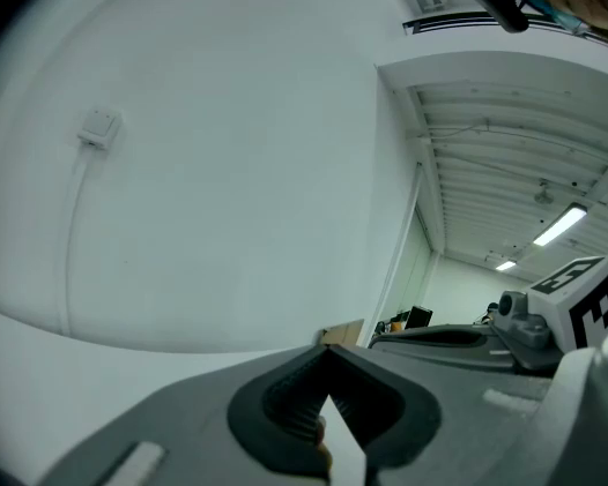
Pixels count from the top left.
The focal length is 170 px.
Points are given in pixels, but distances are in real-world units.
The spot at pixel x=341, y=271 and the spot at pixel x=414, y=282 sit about 116.7 in from each other.
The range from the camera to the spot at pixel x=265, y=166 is 21.3 in.
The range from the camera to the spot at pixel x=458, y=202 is 75.8 in.
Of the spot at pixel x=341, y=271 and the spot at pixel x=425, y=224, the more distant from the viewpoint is the spot at pixel x=425, y=224.
